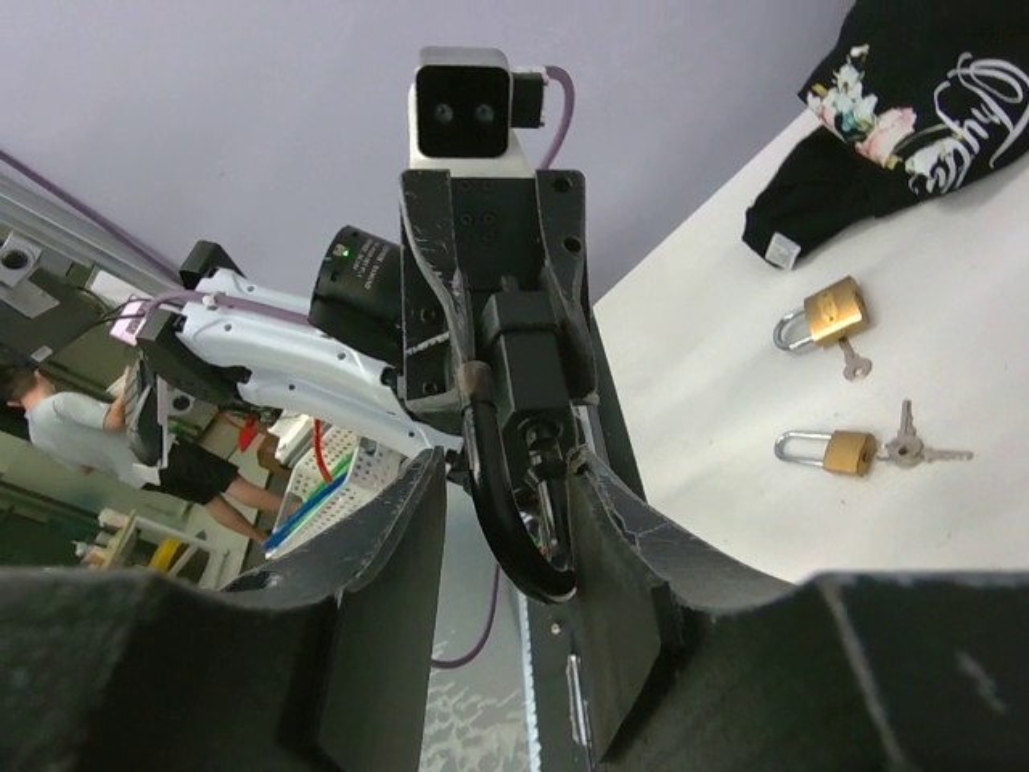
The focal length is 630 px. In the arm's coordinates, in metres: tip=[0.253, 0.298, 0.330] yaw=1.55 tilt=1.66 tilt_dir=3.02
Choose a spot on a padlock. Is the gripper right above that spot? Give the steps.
Padlock: at (833, 312)
Going straight down, the gripper lands at: (551, 485)
Error right in the picture ≈ 0.043 m
Error up in the picture ≈ 0.289 m
Picture right, in the arm's axes = (cos(yaw), sin(yaw)) = (cos(1.55), sin(1.55)) = (0.021, 1.000)
Picture up, in the arm's axes = (-sin(yaw), cos(yaw)) = (-1.000, 0.021)
Move = error right × picture right + error up × picture up = 0.043 × (0.021, 1.000) + 0.289 × (-1.000, 0.021) = (-0.288, 0.049) m
Target = tip + move = (0.253, 0.298) + (-0.288, 0.049) = (-0.035, 0.347) m
Length of the move = √((-0.288)² + 0.049²) = 0.292 m
Lined up (within 0.02 m)? 0.292 ≥ 0.02, so no
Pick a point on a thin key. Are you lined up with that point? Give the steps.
Thin key: at (856, 365)
Going straight down, the gripper lands at: (551, 485)
Error right in the picture ≈ 0.036 m
Error up in the picture ≈ 0.247 m
Picture right, in the arm's axes = (cos(yaw), sin(yaw)) = (cos(1.55), sin(1.55)) = (0.021, 1.000)
Picture up, in the arm's axes = (-sin(yaw), cos(yaw)) = (-1.000, 0.021)
Move = error right × picture right + error up × picture up = 0.036 × (0.021, 1.000) + 0.247 × (-1.000, 0.021) = (-0.246, 0.041) m
Target = tip + move = (0.253, 0.298) + (-0.246, 0.041) = (0.007, 0.339) m
Length of the move = √((-0.246)² + 0.041²) = 0.249 m
Lined up (within 0.02 m)? 0.249 ≥ 0.02, so no
